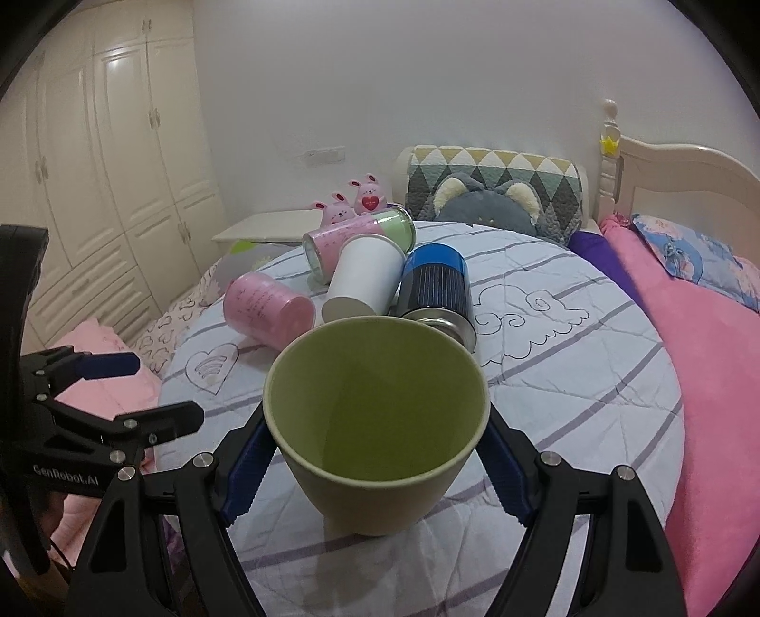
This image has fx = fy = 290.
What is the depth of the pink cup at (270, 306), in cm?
25.3
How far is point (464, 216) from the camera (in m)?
0.850
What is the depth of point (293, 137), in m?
1.269
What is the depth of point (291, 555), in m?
0.123
